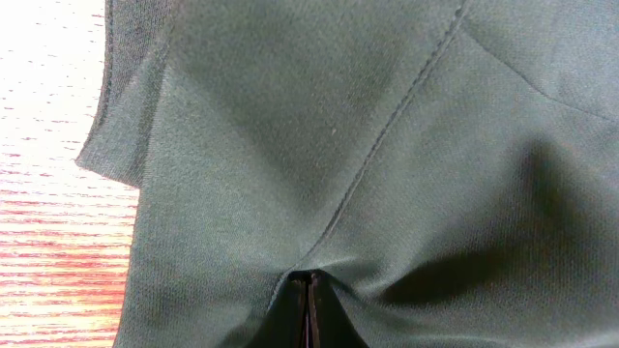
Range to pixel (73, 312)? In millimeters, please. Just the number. 87
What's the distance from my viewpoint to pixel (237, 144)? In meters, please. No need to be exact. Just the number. 0.09
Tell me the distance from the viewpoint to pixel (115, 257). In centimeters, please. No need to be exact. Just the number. 9
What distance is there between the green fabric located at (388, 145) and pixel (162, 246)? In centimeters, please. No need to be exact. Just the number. 7
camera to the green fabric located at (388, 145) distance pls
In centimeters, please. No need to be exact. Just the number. 9
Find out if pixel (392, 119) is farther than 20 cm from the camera nope
